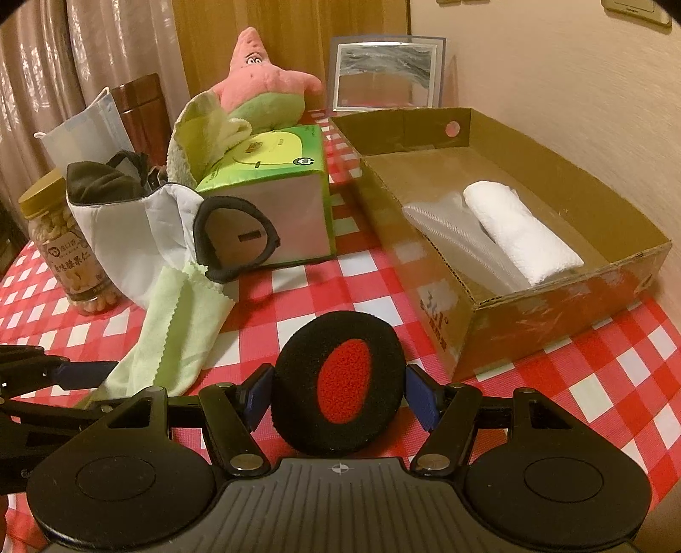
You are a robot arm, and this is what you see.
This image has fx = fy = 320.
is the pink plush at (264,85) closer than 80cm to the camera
Yes.

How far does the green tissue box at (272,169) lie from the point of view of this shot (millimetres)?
205mm.

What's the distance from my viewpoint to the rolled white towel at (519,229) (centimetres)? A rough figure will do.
22cm.

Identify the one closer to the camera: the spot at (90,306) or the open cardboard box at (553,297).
The open cardboard box at (553,297).

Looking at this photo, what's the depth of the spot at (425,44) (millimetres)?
418mm.

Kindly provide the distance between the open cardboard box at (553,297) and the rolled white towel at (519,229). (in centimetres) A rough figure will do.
10cm.

